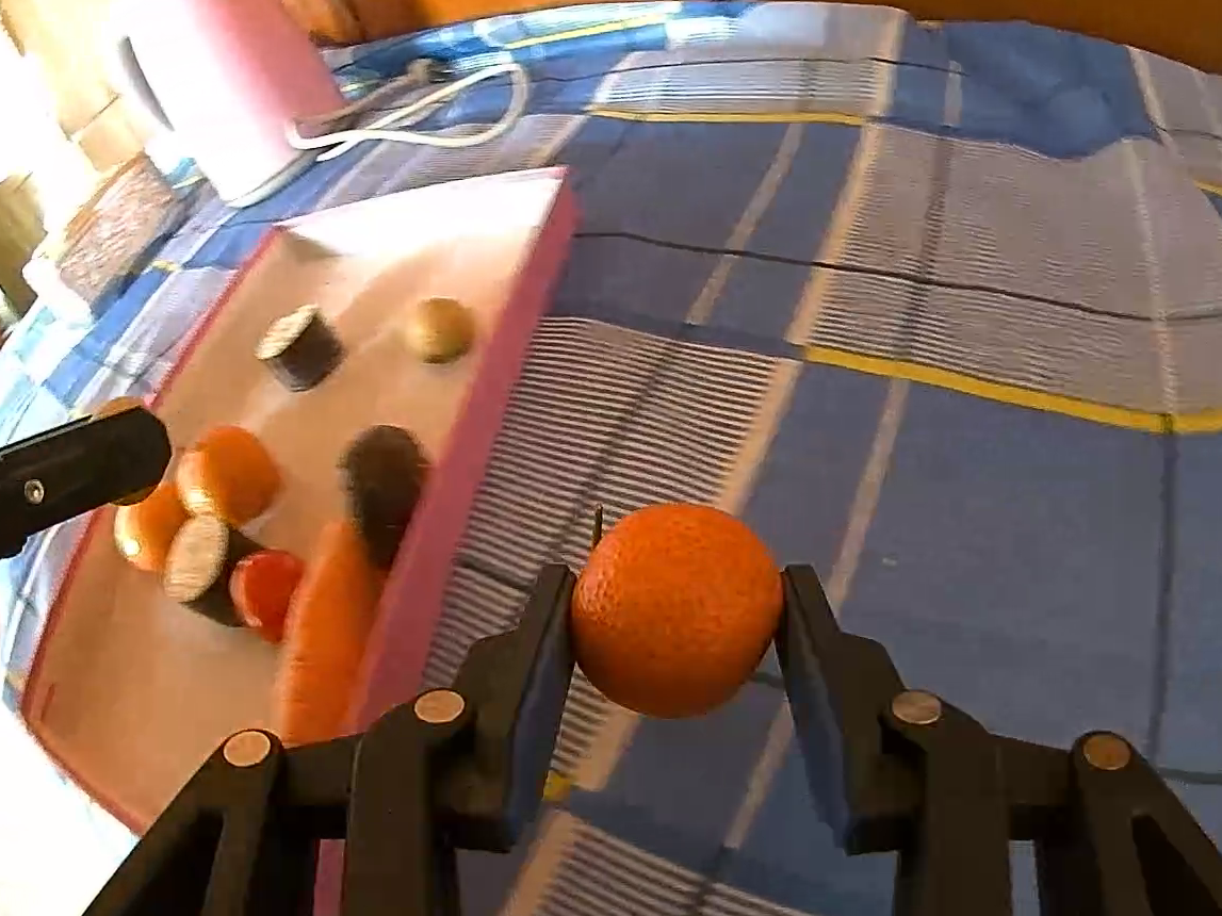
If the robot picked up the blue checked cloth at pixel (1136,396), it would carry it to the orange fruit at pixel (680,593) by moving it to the left in the frame.
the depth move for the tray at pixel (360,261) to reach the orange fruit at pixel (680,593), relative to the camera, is closer
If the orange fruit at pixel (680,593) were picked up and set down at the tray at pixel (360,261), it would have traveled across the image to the left.
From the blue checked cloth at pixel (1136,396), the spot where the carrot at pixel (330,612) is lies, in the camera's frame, 24.5 cm to the left, 6.0 cm down and 1.8 cm back.
